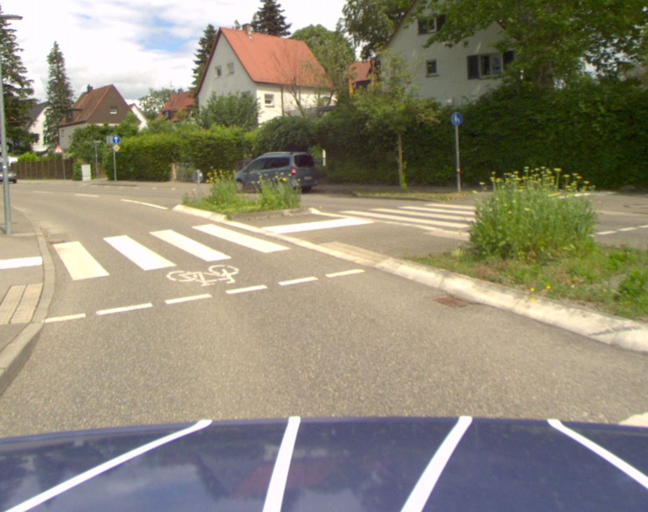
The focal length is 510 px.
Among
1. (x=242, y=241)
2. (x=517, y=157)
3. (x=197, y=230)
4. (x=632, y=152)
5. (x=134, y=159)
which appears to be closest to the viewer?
(x=242, y=241)

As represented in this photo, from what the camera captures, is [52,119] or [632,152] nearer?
[632,152]

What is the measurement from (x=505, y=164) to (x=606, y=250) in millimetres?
9912

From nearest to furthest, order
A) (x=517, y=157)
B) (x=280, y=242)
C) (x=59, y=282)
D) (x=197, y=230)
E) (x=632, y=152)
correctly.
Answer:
(x=59, y=282)
(x=280, y=242)
(x=197, y=230)
(x=632, y=152)
(x=517, y=157)

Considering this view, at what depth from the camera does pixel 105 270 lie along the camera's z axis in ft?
27.9

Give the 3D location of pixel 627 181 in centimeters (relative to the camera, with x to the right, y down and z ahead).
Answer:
(938, -236, 1611)

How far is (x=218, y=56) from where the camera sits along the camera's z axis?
3880 cm

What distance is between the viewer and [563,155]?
55.6 ft

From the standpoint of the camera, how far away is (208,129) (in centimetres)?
3584

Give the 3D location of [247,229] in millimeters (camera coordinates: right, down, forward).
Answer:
(-1804, -640, 11784)

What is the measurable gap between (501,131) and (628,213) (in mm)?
5891

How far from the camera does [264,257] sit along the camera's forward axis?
8.73 m

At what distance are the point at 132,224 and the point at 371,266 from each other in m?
8.34

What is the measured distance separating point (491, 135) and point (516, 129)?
899 millimetres

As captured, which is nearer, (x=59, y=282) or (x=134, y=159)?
(x=59, y=282)

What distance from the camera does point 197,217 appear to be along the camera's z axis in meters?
13.8

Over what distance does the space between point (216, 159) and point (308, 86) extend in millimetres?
11292

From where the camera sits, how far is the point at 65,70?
70.3 meters

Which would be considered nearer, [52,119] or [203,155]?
[203,155]

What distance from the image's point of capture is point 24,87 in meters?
71.1

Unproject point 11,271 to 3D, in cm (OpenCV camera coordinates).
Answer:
(-528, 26, 843)

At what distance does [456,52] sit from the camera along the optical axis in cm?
2720

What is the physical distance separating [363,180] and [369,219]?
9.86 metres
